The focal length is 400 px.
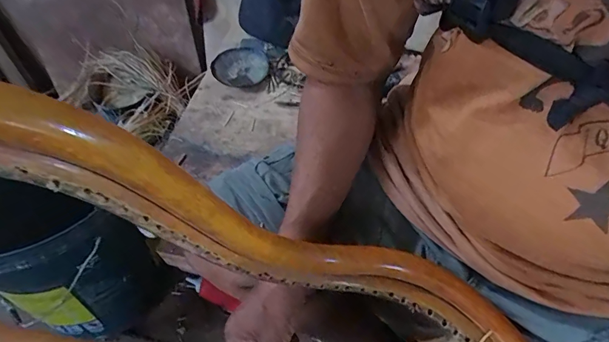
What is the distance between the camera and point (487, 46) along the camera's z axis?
0.879 feet

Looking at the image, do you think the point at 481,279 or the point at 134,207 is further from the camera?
the point at 481,279

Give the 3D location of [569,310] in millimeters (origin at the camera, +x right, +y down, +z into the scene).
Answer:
(227, 120, 341)

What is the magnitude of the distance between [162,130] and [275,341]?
47.9cm

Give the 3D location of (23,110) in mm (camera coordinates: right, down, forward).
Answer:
(-121, -26, 171)

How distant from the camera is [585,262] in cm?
29.2

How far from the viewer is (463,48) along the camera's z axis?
284mm

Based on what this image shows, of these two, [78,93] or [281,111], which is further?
[78,93]

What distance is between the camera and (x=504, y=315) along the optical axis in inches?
14.52

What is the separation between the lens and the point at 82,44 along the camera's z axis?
1.105 metres

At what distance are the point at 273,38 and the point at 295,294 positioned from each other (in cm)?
49.5

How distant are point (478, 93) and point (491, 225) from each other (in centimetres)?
10.8

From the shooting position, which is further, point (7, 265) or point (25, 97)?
point (7, 265)

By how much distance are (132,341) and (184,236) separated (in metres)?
0.636

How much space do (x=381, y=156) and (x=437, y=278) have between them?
5.25 inches

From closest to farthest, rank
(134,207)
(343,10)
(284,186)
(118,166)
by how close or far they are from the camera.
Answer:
1. (118,166)
2. (134,207)
3. (343,10)
4. (284,186)

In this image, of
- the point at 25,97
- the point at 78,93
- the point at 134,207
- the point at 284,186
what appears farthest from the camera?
the point at 78,93

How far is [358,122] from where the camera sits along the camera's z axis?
405 mm

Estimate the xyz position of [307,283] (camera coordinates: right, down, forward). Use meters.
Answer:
(0.002, 0.102, 0.360)

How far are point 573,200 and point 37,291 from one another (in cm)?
68.7

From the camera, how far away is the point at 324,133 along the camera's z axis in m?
0.391

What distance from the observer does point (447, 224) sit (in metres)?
0.382

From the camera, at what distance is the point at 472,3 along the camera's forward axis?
0.252 m
